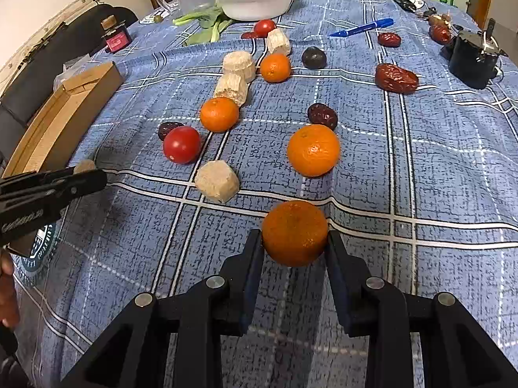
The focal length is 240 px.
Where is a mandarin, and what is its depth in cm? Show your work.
Position in the image: (295, 233)
Endpoints: (295, 200), (295, 267)
Span in pixels = 267 − 200 = 67 px
True span ≈ 3.3 cm
Distance from the camera = focal length × true span ÷ span in pixels = 240 × 3.3 ÷ 67 = 11.8 cm
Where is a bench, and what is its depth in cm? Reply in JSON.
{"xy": [433, 154], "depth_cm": 16.8}
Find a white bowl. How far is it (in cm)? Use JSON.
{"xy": [255, 0], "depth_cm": 28.9}
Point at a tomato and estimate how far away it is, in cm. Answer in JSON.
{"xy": [182, 145], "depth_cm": 17.1}
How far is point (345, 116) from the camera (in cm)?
19.8
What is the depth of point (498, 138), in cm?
16.9
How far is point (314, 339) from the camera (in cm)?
10.8
